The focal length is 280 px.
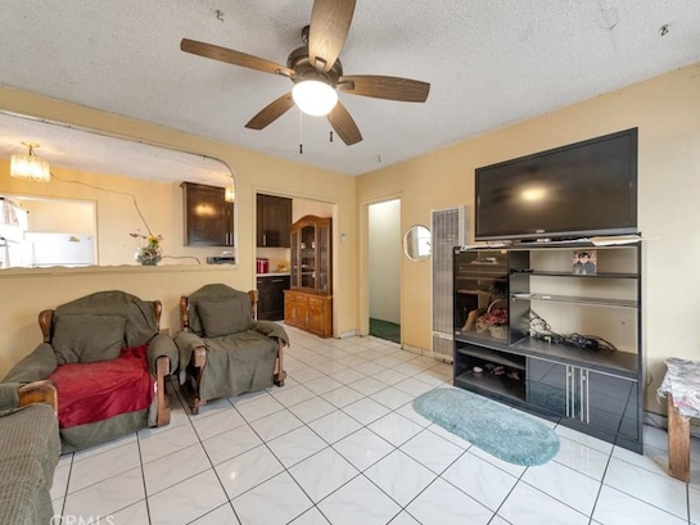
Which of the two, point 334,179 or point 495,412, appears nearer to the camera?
point 495,412

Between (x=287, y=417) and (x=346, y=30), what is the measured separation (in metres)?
2.61

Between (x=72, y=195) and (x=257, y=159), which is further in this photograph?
(x=257, y=159)

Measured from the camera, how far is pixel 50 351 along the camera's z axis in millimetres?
2273

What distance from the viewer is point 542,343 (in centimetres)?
241

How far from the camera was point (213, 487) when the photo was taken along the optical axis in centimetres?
166

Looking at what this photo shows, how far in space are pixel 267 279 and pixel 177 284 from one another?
257 cm

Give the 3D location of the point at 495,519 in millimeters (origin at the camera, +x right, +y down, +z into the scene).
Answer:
(731, 1282, 1390)

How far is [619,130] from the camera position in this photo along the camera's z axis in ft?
7.06

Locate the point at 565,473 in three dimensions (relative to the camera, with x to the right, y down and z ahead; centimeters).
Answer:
(131, 127, 166)

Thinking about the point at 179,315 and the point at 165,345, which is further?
the point at 179,315

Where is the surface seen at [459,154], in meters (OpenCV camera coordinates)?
(1.30, -1.27, 3.27)

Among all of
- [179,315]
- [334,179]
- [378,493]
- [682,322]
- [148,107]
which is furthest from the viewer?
[334,179]

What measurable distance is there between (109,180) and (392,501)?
3.63 m

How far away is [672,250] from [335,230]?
365 cm

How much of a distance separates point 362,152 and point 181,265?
8.16 feet

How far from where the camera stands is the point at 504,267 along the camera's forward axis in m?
2.45

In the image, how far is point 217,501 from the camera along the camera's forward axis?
1.57m

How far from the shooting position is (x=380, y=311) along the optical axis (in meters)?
5.89

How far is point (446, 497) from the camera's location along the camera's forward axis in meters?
1.54

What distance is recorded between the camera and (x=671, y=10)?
1466mm

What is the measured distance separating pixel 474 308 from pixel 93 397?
3115mm

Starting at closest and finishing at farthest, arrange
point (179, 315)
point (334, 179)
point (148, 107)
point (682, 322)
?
point (682, 322) < point (148, 107) < point (179, 315) < point (334, 179)
